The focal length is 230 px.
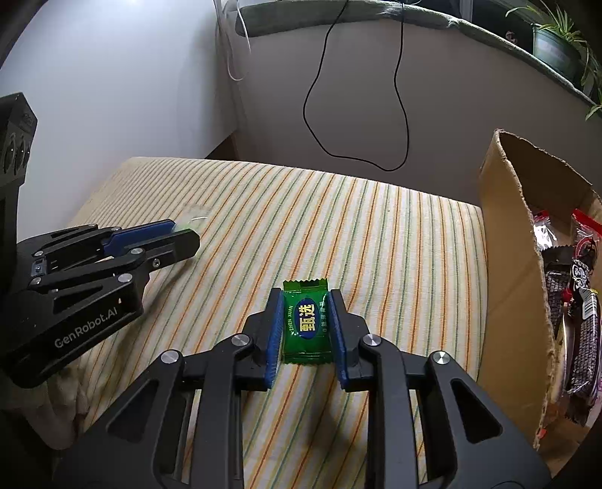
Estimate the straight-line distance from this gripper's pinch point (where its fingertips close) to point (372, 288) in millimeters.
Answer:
41

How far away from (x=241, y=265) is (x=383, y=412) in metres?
0.12

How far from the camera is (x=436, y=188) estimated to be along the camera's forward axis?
0.48m

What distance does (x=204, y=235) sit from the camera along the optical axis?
0.16 meters

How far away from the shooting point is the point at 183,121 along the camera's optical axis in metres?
0.38

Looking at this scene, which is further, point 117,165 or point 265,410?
point 117,165

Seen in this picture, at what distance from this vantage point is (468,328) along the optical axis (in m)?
0.11

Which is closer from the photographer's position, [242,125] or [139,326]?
[139,326]

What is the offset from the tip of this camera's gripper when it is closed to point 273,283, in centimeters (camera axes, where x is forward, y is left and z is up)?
(0.8, 1.9, 0.9)

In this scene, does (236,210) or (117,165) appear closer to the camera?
(236,210)

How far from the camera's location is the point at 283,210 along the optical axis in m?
0.17

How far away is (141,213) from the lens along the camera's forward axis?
0.615ft

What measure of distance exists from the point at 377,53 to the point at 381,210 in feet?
1.14

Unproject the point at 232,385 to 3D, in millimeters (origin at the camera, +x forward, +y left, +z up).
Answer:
(57, 21, -44)

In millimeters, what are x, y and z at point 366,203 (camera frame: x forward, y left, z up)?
(172, -49, 26)

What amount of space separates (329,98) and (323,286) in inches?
16.38

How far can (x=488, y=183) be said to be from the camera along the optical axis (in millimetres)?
141

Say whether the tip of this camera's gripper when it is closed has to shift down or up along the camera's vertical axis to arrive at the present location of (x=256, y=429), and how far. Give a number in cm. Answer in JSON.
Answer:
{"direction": "down", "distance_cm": 6.0}

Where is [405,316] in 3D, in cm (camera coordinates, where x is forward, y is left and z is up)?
(11.8, -5.9, -4.5)

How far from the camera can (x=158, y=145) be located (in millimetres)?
340

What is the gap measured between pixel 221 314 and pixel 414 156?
49.0 cm

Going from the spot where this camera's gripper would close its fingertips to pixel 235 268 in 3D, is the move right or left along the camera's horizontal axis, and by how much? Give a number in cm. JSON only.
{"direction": "left", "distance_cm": 4.4}

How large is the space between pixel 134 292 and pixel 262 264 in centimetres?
8.3

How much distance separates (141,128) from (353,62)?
1.294 feet

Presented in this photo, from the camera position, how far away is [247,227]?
165mm

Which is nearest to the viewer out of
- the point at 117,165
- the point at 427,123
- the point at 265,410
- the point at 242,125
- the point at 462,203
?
the point at 265,410

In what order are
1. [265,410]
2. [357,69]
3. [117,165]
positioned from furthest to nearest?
[357,69] → [117,165] → [265,410]
